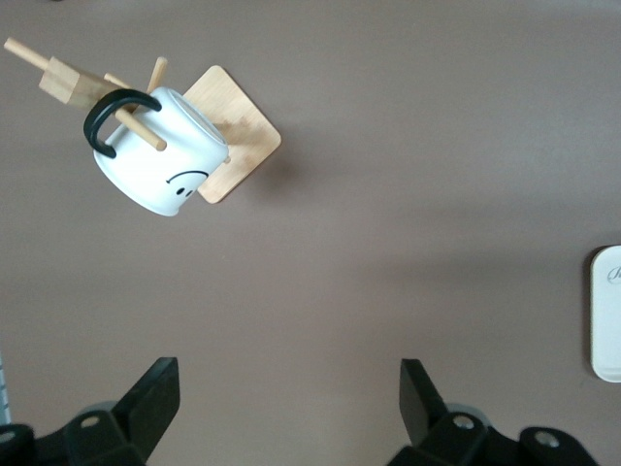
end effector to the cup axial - 17.3 cm
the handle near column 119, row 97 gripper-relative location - left by 14.3 cm, up by 16.1 cm, forward by 14.6 cm
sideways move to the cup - left by 12.4 cm
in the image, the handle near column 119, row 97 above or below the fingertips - above
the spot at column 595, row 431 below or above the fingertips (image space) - below
